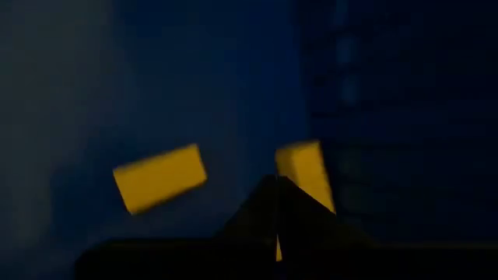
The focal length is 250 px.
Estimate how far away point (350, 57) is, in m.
0.206
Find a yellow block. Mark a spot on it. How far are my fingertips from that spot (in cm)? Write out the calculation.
Where the fingertips would meet: at (275, 183), depth ≈ 10.9 cm
Yellow block: at (158, 177), depth ≈ 17.8 cm
Forward = object depth − fingertip depth = 17.8 − 10.9 = 6.9 cm
Right of the fingertips ≈ -7.6 cm
Down from the fingertips ≈ 0.8 cm
Total distance = √(forward² + right² + down²) = √(6.9² + (-7.6)² + 0.8²) = 10.3 cm
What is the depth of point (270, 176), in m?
0.100
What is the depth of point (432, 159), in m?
0.166
